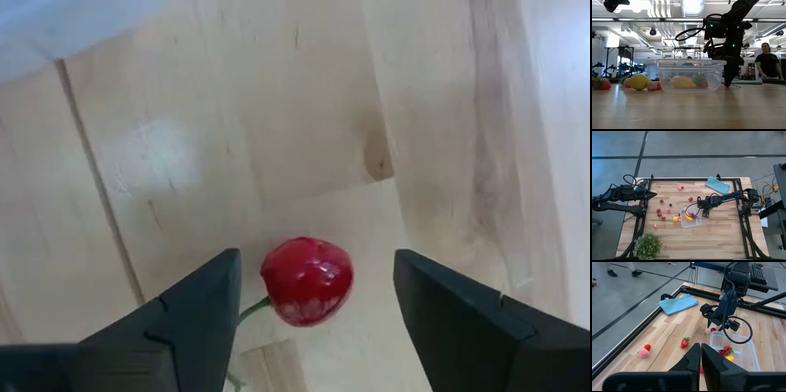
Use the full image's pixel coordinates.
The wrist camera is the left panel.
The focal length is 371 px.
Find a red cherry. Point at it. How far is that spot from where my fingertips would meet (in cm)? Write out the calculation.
Where the fingertips would meet: at (329, 264), depth: about 10.9 cm
Red cherry: at (308, 281), depth: about 10.4 cm
Ahead = object depth - fingertip depth = 10.4 - 10.9 = -0.5 cm
Right of the fingertips: about -0.6 cm
Down from the fingertips: about 0.4 cm
Total distance = sqrt(ahead^2 + right^2 + down^2) = sqrt((-0.5)^2 + (-0.6)^2 + 0.4^2) = 0.9 cm
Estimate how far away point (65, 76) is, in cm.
9.9
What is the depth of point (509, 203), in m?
0.126
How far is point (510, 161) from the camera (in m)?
0.124
